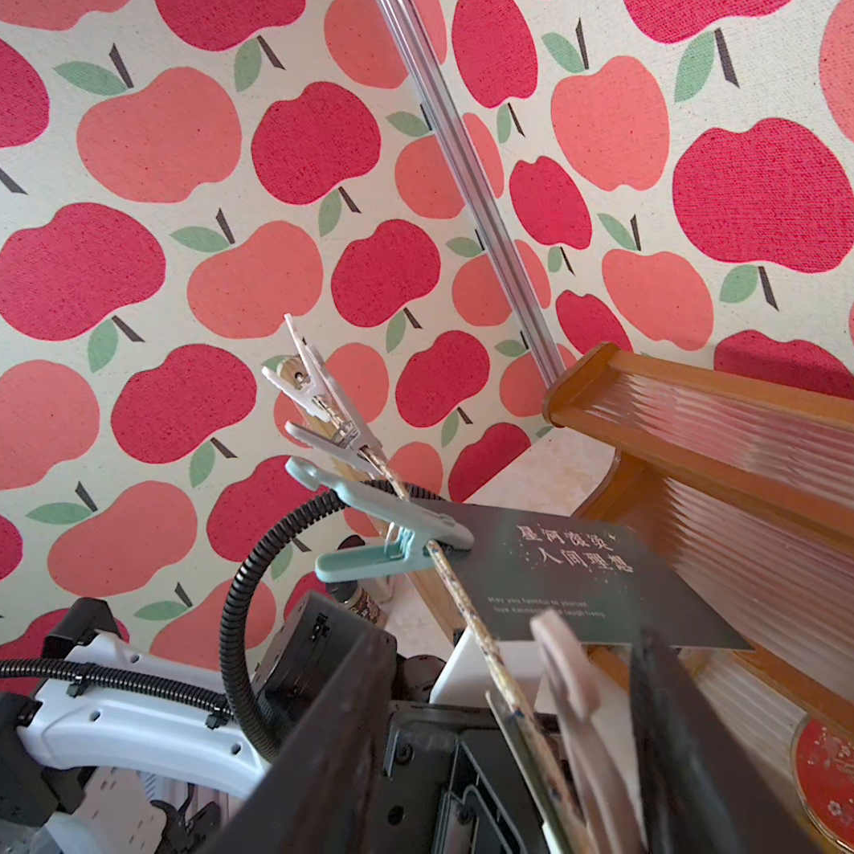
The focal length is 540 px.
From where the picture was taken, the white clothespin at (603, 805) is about 8cm away.
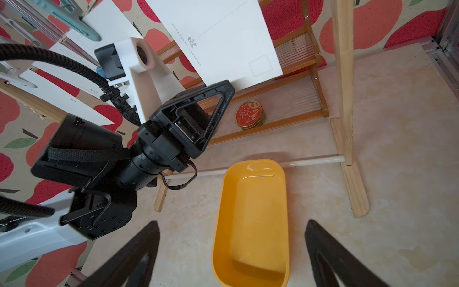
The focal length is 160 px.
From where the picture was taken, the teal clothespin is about 17cm away.
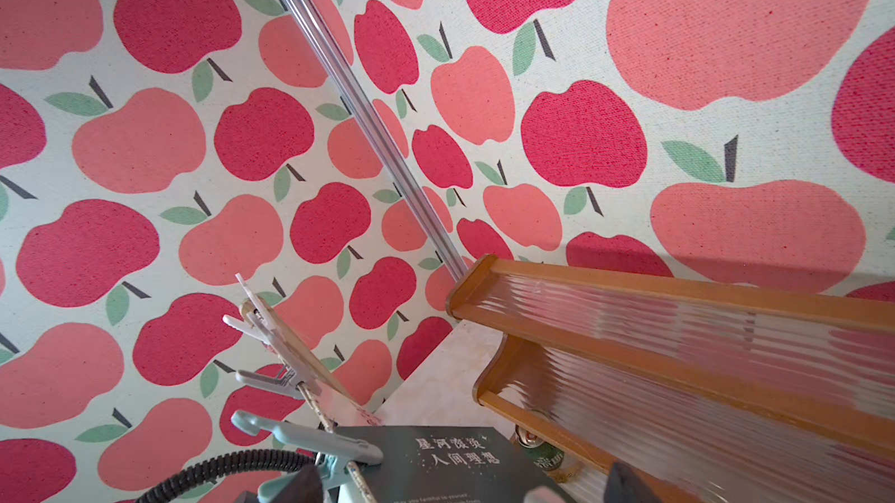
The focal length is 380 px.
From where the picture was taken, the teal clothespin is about 20cm away.
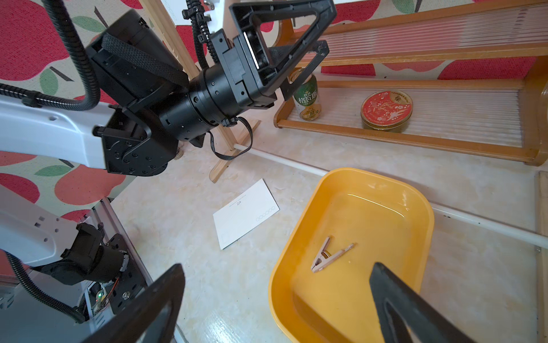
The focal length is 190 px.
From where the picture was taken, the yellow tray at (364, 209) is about 35cm away.
